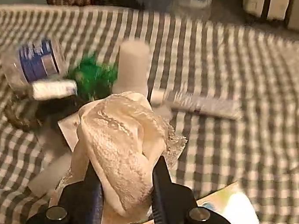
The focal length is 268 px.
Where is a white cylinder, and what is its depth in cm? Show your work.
Position in the image: (134, 65)
Edge pixels: (118, 65), (149, 69)
Size in the image = √((149 − 118)² + (69 − 65)²) = 31 px
Real size ≈ 3.4 cm
Depth = focal length × real size ÷ size in the image = 268 × 3.4 ÷ 31 = 29.4 cm
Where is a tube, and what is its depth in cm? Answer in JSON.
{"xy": [203, 104], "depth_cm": 31.9}
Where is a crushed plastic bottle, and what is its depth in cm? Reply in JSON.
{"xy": [34, 63], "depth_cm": 35.6}
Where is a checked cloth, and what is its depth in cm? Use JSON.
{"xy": [279, 141], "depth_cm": 28.5}
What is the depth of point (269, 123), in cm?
29.8
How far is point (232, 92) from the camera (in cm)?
34.0
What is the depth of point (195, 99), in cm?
32.7
